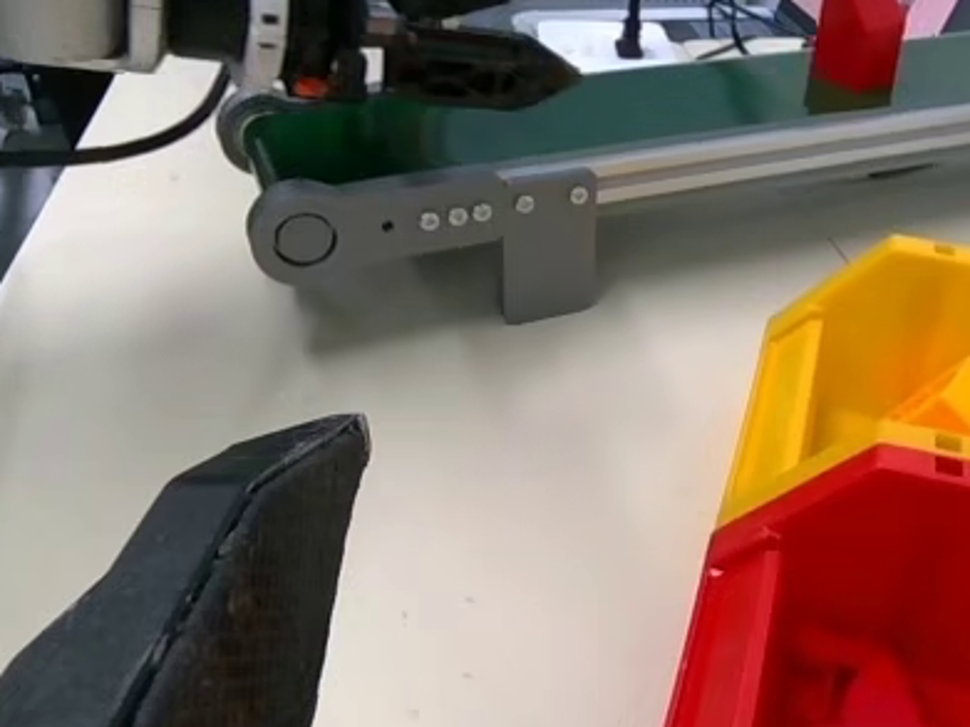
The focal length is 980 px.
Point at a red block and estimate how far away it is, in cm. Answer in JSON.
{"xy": [862, 11], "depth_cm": 49.0}
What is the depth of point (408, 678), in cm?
28.5
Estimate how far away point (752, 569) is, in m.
0.261
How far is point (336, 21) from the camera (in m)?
0.341
